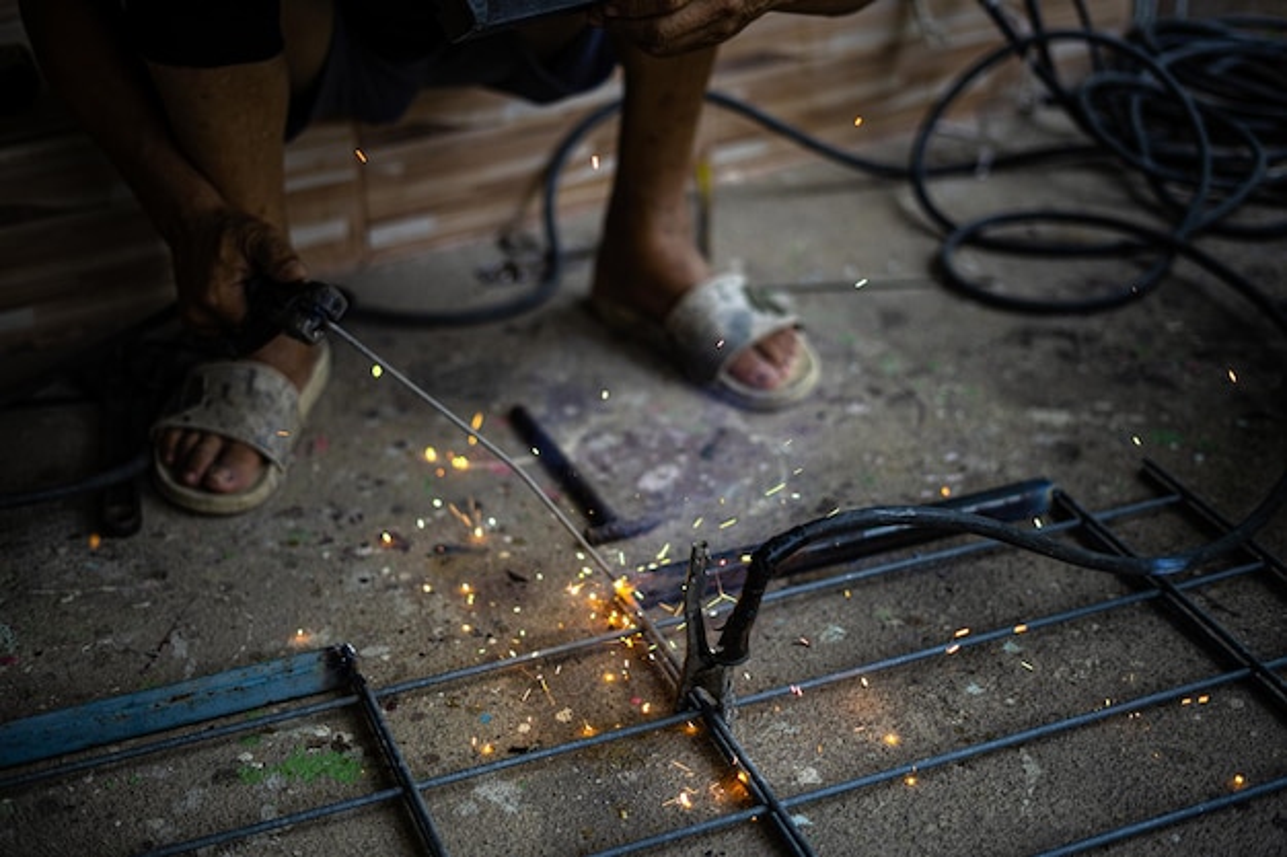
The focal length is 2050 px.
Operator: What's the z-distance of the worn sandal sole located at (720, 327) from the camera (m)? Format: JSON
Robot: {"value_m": 2.12}
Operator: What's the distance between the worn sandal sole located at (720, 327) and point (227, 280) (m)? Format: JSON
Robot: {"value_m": 0.52}
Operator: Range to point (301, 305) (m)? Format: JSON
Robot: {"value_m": 1.82}
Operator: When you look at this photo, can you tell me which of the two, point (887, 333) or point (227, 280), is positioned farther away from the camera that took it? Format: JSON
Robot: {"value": "point (887, 333)"}
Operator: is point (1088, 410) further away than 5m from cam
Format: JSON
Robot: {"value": false}
